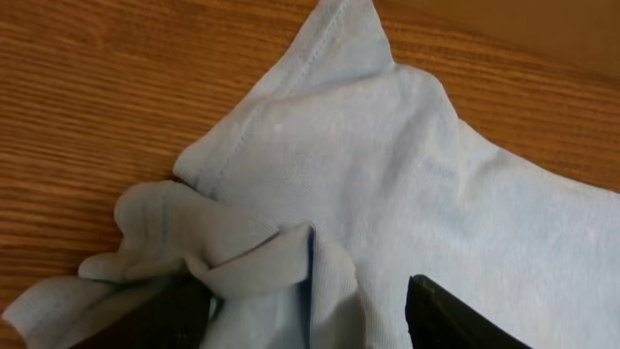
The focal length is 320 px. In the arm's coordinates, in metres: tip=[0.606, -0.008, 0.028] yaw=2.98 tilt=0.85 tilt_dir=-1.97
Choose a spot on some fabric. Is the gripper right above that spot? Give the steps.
Fabric: pixel (343, 155)
Going straight down, the gripper lands at: (295, 287)
Gap right in the image ~ 0.018 m
Gap up in the image ~ 0.052 m
Image right, in the arm's axes = (cos(yaw), sin(yaw)) = (cos(2.98), sin(2.98)) = (-0.987, 0.161)
Image up, in the arm's axes = (-sin(yaw), cos(yaw)) = (-0.161, -0.987)
Move = gap right * image right + gap up * image up = 0.018 * (-0.987, 0.161) + 0.052 * (-0.161, -0.987) = (-0.026, -0.048) m
Goal = tip + move = (0.606, -0.008) + (-0.026, -0.048) = (0.580, -0.056) m
Distance to move = sqrt((-0.026)**2 + (-0.048)**2) = 0.055 m
Lined up (within 0.02 m)? 0.055 >= 0.02, so no
